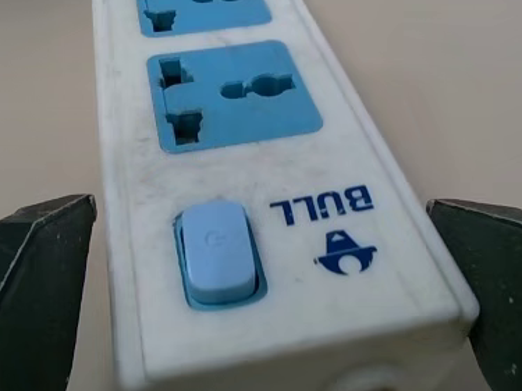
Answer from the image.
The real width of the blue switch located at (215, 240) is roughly 1.2 centimetres.
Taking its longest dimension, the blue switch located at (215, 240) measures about 1.7 centimetres.
